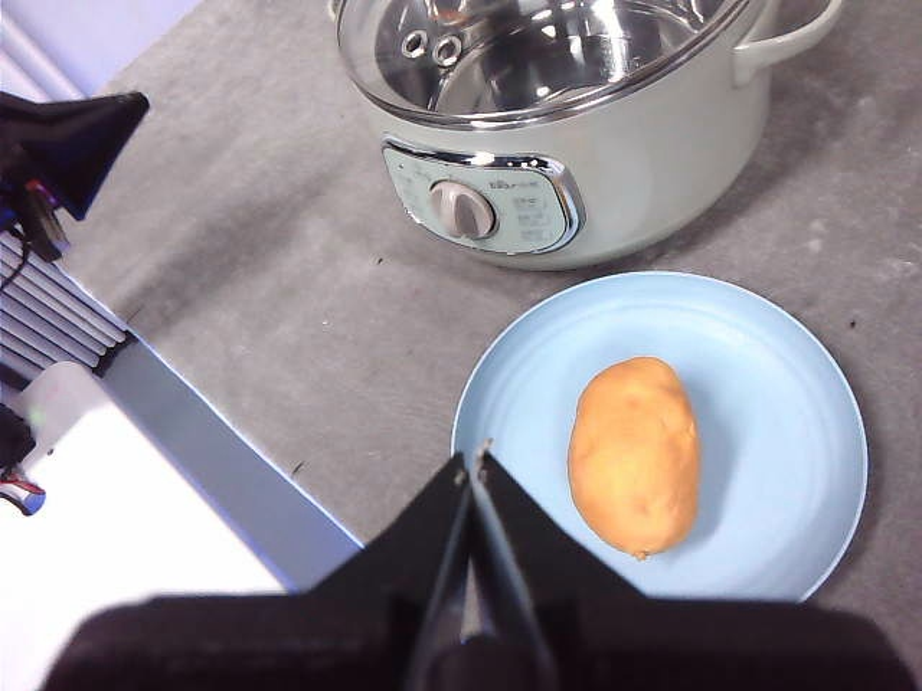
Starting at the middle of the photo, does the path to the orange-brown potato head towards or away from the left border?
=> Away from.
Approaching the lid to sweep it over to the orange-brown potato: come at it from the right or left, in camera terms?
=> Left.
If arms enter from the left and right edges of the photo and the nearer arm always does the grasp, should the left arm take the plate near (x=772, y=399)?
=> No.
